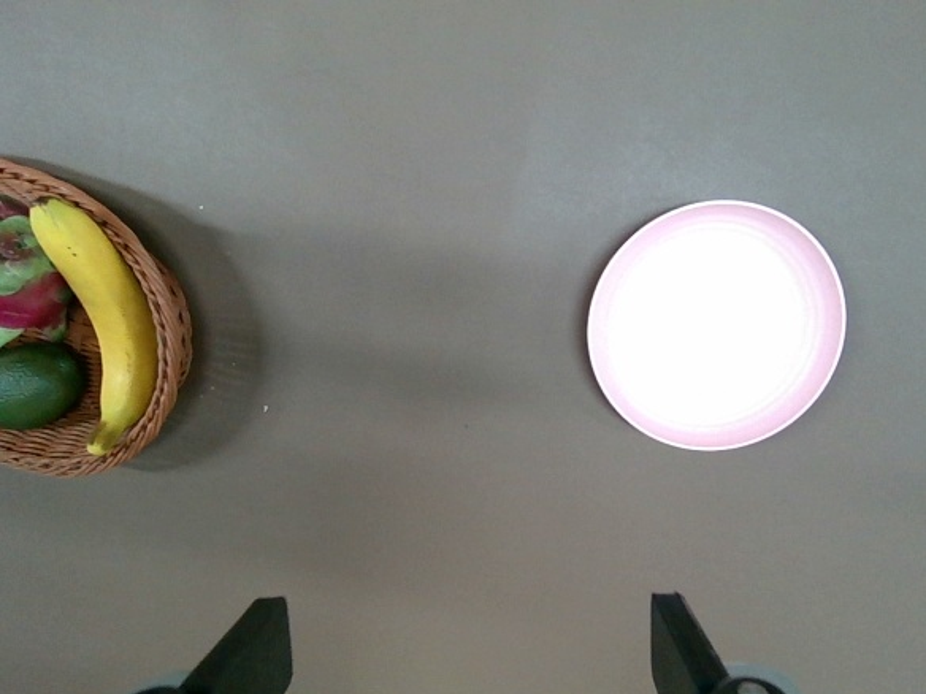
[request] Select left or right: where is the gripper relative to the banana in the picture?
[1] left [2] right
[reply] [2]
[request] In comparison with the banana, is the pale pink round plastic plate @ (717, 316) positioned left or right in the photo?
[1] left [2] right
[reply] [2]
